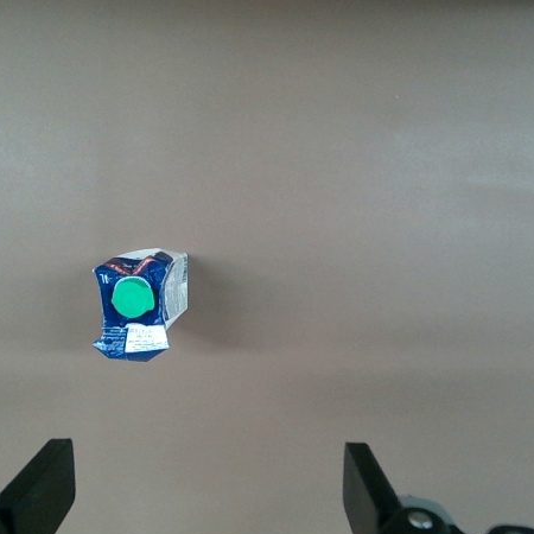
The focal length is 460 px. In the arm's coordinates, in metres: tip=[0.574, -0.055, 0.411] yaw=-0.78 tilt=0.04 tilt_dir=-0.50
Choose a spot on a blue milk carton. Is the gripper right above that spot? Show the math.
Blue milk carton: pixel (141, 284)
Going straight down, the gripper lands at: (217, 300)
Offset right in the image: about -0.060 m
Offset up in the image: about 0.041 m
Image right, in the arm's axes = (cos(yaw), sin(yaw)) = (cos(-0.78), sin(-0.78)) = (0.711, -0.703)
Image up, in the arm's axes = (-sin(yaw), cos(yaw)) = (0.703, 0.711)
Move = offset right * image right + offset up * image up = -0.060 * (0.711, -0.703) + 0.041 * (0.703, 0.711) = (-0.014, 0.071) m
Goal = tip + move = (0.574, -0.055) + (-0.014, 0.071) = (0.560, 0.016) m
Length of the move = sqrt((-0.014)^2 + 0.071^2) = 0.072 m
Lined up (within 0.02 m)? 0.072 >= 0.02, so no
